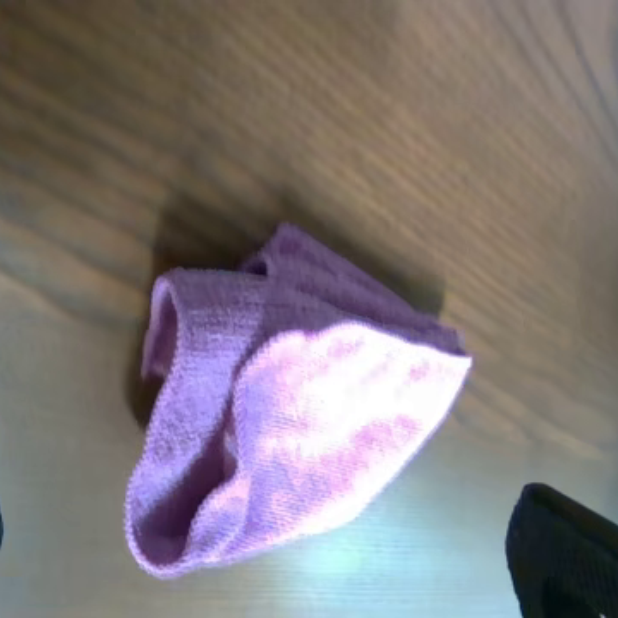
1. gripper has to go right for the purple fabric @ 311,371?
yes
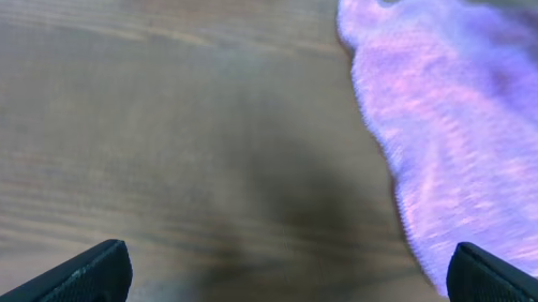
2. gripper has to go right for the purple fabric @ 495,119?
yes
